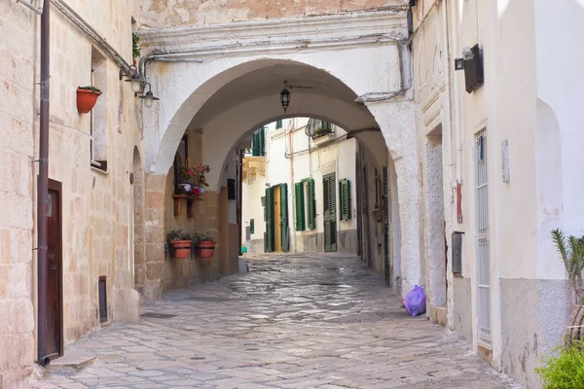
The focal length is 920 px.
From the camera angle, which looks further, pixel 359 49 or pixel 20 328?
pixel 359 49

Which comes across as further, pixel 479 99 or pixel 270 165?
pixel 270 165

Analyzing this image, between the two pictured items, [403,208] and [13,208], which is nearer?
[13,208]

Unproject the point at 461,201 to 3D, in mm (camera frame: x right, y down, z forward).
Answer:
(1647, 71, 8930)

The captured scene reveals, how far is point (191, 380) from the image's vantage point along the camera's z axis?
762 cm

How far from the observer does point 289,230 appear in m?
31.6

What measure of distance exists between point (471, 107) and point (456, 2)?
122 centimetres

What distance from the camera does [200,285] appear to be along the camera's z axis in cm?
1630

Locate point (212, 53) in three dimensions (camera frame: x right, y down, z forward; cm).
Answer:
(-111, -197, 1288)

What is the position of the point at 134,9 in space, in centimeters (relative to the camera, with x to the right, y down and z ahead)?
(-216, -255, 1266)

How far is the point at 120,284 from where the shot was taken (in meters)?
11.3

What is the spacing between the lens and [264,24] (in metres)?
12.6

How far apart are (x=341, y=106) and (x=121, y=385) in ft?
35.6

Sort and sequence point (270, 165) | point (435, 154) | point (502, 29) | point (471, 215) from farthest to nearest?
point (270, 165) → point (435, 154) → point (471, 215) → point (502, 29)

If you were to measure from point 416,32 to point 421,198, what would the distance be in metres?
2.13

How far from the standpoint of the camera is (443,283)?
35.9ft

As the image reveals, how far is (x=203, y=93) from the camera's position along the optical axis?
13242mm

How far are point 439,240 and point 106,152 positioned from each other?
4.11m

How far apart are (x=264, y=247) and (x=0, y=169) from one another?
26.9 m

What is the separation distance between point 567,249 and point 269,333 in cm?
531

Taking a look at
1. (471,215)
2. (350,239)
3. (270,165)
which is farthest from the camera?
(270,165)

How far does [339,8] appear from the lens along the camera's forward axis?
41.2ft

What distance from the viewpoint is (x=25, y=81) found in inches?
296
